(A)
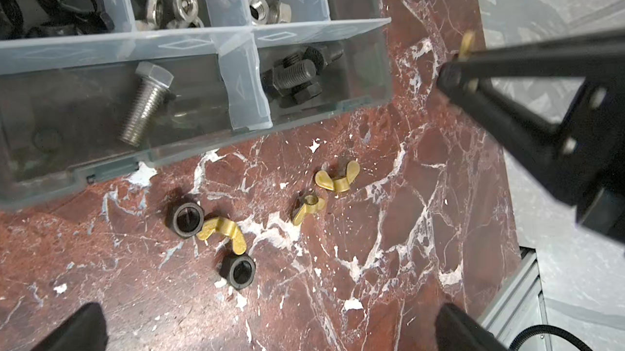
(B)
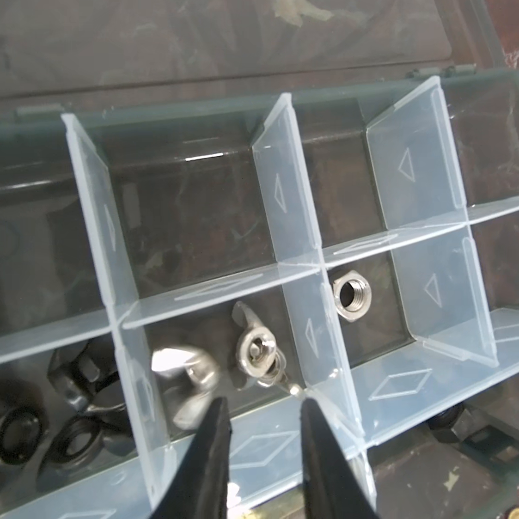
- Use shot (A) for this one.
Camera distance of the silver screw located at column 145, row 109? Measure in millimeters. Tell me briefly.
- Somewhere near 211 millimetres.
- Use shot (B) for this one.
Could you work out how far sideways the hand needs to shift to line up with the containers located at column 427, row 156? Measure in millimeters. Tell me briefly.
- Something like 78 millimetres right.
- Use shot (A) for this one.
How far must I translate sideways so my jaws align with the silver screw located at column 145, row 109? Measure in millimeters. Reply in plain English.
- Roughly 80 millimetres left for the silver screw located at column 145, row 109.
